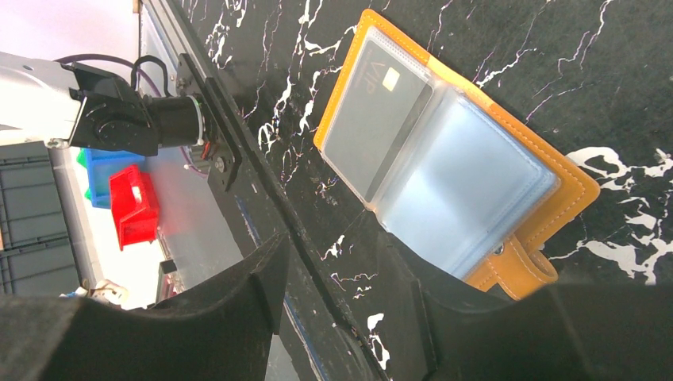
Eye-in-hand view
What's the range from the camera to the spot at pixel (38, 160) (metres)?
About 2.293 m
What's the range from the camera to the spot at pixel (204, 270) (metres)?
About 0.600 m
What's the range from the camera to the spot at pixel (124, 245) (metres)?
About 0.809 m
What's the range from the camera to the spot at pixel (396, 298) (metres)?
About 0.101 m
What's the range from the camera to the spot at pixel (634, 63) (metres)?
About 0.122 m
